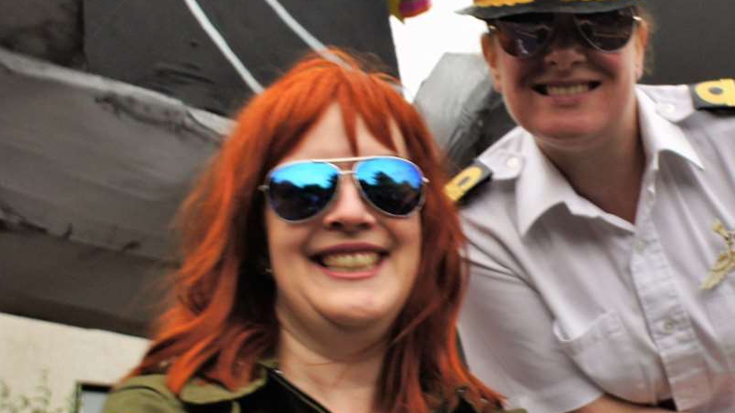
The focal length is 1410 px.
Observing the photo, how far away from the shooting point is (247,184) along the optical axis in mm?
1766

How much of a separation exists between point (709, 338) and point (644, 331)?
95 millimetres

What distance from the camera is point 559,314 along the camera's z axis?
6.66 feet

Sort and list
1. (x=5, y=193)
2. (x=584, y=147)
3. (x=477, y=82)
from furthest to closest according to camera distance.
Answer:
(x=477, y=82) → (x=5, y=193) → (x=584, y=147)

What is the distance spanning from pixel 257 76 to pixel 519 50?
149cm

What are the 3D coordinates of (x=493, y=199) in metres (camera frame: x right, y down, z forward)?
(0.19, -0.01, 2.14)

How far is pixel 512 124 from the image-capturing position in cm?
372

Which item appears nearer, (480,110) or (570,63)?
(570,63)

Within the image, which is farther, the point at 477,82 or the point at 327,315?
the point at 477,82

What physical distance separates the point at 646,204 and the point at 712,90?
0.79 ft

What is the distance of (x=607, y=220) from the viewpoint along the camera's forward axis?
2041 millimetres

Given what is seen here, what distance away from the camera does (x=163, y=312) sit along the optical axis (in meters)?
2.04

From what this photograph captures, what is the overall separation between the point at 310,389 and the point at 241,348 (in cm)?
10

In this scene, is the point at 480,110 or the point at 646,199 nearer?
the point at 646,199

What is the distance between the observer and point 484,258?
81.6 inches

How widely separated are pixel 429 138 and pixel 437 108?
185 cm

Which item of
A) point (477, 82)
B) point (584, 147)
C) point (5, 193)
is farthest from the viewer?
point (477, 82)

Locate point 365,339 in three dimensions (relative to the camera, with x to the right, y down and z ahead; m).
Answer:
(0.00, 0.16, 1.74)

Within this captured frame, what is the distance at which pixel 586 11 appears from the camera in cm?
195

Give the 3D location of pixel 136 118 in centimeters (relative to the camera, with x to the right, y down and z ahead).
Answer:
(-50, -19, 320)

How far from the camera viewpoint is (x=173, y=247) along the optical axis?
131 inches

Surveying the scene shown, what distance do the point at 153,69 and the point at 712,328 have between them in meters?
1.70

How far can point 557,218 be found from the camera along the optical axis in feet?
6.81
